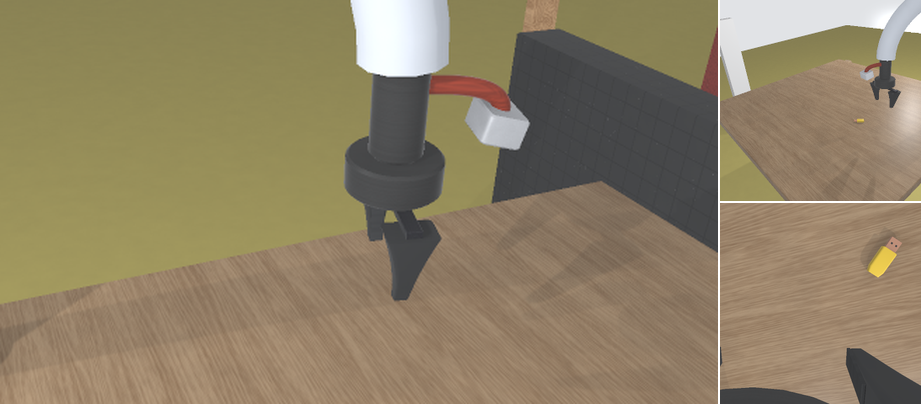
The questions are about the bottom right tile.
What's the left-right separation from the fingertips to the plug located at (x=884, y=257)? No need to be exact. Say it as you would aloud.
Right by ninety-four millimetres

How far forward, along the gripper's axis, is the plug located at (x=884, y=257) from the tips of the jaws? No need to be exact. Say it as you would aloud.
One hundred three millimetres

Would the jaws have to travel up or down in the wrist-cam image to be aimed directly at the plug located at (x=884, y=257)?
Up

